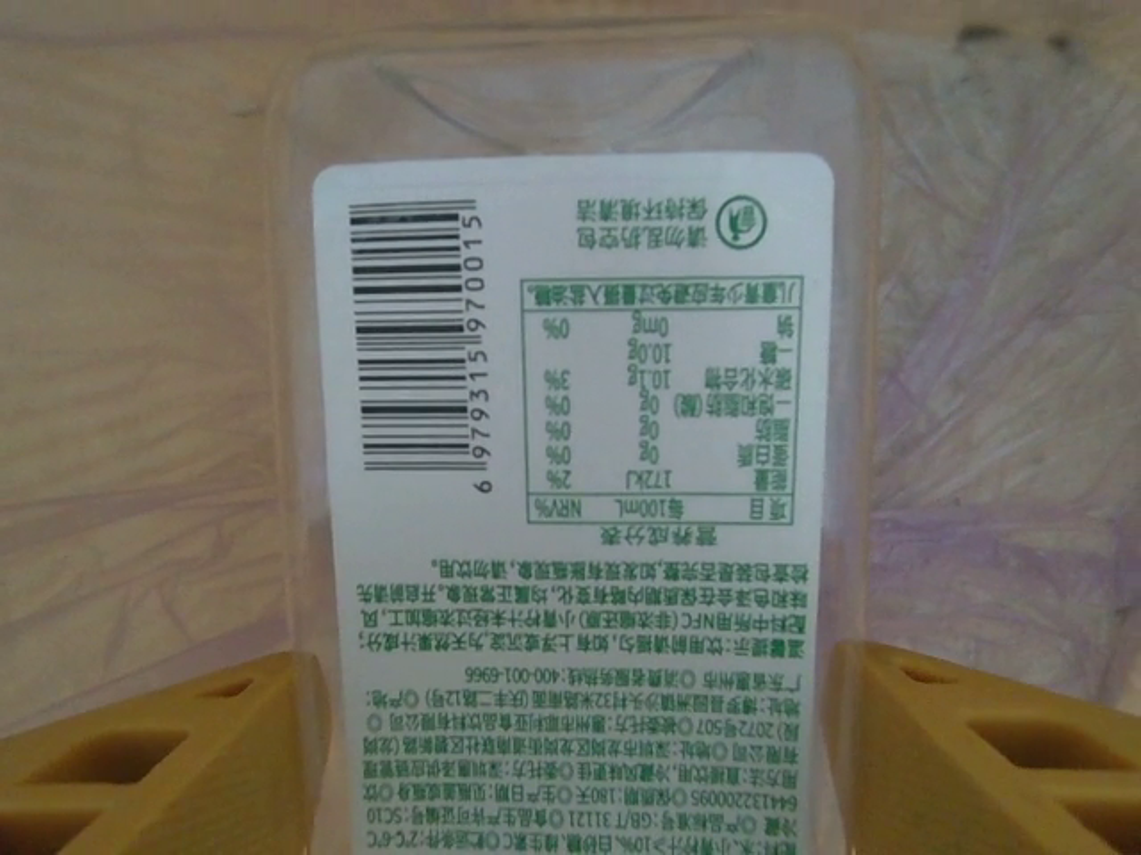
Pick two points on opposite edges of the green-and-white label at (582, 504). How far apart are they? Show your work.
Real span ≈ 5.4 cm
Endpoints: (332, 504), (820, 504)
Span in the image = 820 - 332 = 488 px
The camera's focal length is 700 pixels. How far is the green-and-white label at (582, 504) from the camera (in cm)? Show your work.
Distance = focal length × real span / span in the image = 700 × 5.4 / 488 = 7.7 cm
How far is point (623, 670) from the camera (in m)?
0.079
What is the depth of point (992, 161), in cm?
13.2
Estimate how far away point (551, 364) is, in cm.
7.6
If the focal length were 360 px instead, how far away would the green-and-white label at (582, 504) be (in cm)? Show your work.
Distance = focal length × real span / span in the image = 360 × 5.4 / 488 = 4.0 cm
